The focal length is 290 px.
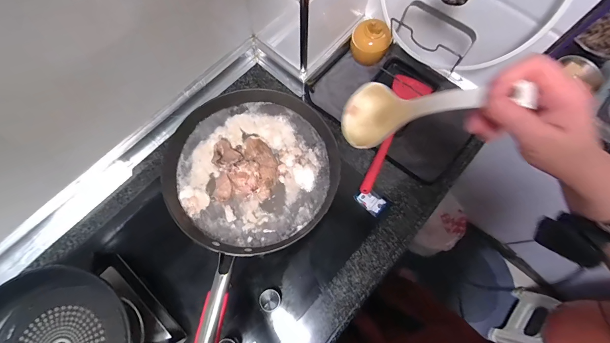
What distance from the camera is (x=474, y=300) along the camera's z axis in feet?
4.699

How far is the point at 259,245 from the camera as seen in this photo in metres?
0.492

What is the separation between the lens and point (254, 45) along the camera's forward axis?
0.724 meters

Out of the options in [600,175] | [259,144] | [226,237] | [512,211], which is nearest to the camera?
[600,175]

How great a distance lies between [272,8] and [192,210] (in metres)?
0.421

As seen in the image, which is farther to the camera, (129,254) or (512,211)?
(512,211)

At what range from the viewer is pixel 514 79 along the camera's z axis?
237 millimetres

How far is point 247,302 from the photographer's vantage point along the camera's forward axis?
1.881 ft

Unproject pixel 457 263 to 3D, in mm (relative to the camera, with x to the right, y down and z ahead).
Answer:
(791, 476, 1498)

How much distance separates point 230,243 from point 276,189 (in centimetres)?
12.1

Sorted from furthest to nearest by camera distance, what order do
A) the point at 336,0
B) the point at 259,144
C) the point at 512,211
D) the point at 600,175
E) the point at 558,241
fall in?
the point at 512,211, the point at 336,0, the point at 259,144, the point at 558,241, the point at 600,175

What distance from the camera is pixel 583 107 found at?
231 mm

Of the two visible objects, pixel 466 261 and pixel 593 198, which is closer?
pixel 593 198

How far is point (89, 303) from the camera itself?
0.499 m

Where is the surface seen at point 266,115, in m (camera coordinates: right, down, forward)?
(-0.075, -0.111, 0.571)

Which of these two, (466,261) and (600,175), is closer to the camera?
(600,175)

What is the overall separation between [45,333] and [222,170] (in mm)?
402

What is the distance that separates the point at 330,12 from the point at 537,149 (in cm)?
70.9

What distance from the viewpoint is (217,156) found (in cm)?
53.5

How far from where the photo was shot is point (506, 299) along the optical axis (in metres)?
1.360

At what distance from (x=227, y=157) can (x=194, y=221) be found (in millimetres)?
125

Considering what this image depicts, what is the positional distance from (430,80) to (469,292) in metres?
1.225

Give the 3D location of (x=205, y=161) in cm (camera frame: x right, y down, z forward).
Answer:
(-18.5, -1.8, 53.9)
